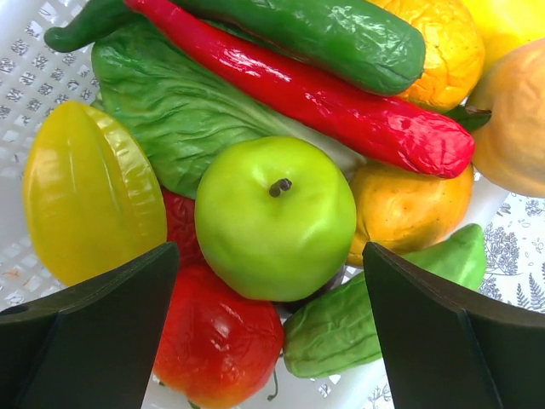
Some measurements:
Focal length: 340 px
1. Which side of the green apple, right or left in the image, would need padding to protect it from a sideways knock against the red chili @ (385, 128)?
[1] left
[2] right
2
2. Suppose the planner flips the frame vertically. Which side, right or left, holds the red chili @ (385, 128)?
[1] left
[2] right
2
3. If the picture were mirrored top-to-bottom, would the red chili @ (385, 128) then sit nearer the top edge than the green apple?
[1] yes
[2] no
2
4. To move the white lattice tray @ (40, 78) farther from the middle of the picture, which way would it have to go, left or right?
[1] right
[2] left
2
